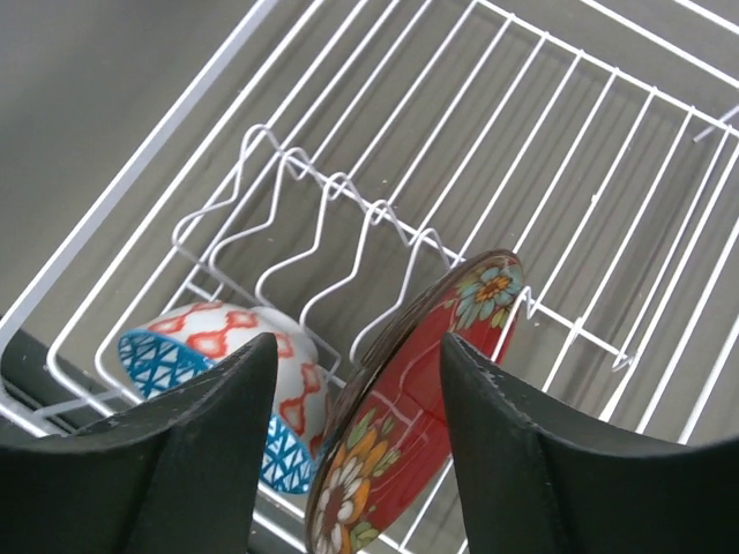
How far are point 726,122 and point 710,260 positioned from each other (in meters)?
0.116

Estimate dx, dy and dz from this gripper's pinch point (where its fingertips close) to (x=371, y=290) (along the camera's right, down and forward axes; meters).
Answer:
(0.005, -0.014, 0.165)

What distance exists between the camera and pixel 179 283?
310mm

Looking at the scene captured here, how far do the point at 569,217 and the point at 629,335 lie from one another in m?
0.093

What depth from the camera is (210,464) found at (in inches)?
3.30

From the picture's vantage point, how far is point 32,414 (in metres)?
0.289

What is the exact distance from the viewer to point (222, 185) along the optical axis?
32.2cm

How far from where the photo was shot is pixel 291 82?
0.343m

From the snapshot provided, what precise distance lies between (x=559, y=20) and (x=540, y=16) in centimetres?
1.5

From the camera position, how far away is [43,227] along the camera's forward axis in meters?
0.315

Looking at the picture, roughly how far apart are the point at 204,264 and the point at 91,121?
0.143m

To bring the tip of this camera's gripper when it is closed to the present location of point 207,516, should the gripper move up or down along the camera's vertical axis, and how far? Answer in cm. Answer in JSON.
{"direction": "down", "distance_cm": 2.3}

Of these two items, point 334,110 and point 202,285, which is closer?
point 202,285

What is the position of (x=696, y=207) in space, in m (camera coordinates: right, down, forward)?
(0.246, -0.055, 0.335)

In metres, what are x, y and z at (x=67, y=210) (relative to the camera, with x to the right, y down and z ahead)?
(-0.215, -0.050, 0.318)

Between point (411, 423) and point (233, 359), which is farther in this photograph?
point (411, 423)

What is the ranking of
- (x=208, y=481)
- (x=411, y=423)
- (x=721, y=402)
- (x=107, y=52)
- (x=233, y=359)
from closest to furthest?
(x=208, y=481), (x=233, y=359), (x=411, y=423), (x=721, y=402), (x=107, y=52)

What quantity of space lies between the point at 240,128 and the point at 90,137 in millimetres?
110

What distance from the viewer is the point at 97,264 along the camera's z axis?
312 millimetres

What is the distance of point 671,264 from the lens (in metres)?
0.326

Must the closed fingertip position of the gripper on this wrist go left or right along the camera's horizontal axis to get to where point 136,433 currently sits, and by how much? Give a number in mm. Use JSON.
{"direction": "left", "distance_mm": 33}

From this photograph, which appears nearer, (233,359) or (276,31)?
(233,359)

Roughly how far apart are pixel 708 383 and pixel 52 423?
44.1cm

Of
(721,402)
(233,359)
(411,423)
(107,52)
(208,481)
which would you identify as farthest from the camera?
(107,52)

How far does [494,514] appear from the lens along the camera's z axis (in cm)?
8.7

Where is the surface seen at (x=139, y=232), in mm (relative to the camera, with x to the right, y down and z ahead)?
(-161, -34, 314)

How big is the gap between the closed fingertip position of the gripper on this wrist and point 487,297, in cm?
10.2
